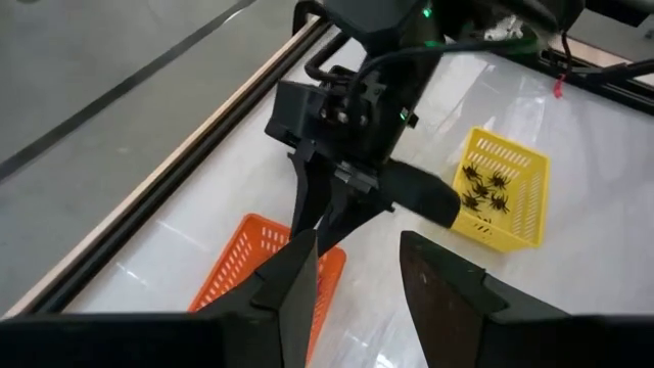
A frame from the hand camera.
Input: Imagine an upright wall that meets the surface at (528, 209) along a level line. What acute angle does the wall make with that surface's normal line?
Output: 85 deg
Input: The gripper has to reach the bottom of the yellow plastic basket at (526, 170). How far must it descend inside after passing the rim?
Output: 5.3 centimetres
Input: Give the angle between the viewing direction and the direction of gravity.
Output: 34 deg
